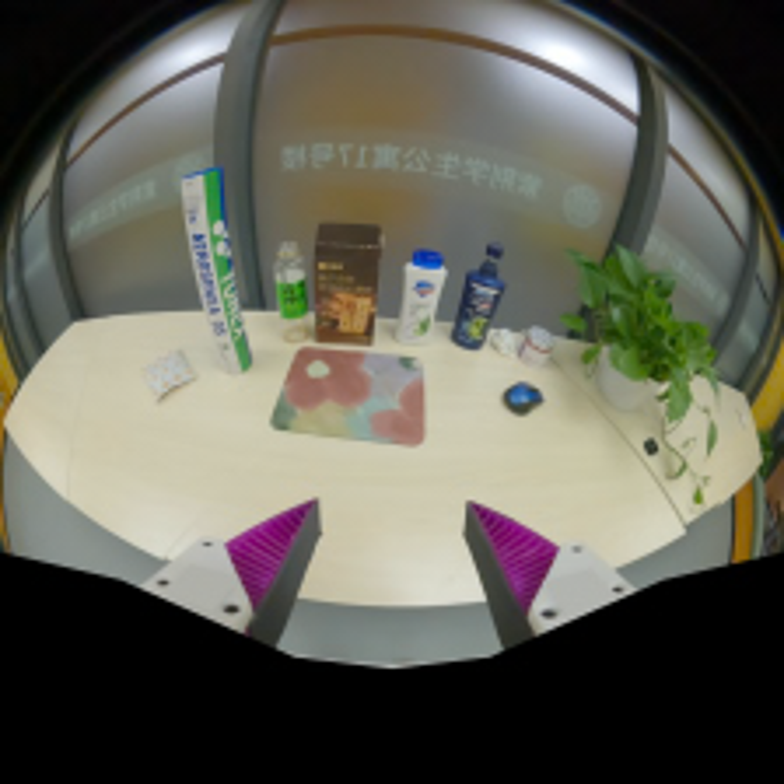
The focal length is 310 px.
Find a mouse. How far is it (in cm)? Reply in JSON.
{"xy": [519, 400], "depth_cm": 53.2}
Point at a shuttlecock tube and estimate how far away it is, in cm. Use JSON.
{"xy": [218, 253], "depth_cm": 36.9}
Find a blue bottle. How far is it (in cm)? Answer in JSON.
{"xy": [481, 274], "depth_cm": 54.6}
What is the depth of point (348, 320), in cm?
58.2
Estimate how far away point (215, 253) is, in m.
0.364
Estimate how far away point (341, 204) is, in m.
0.597
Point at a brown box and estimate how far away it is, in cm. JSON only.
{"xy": [348, 281], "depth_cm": 51.9}
